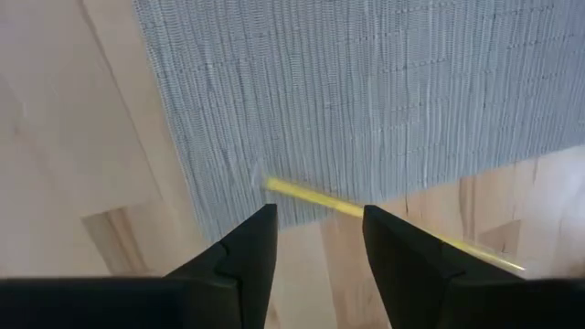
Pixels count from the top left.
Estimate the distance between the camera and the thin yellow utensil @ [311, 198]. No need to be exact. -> ~215 millimeters.
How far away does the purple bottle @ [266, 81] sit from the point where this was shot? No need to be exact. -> Not found.
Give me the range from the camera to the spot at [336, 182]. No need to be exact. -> ~218 millimeters.
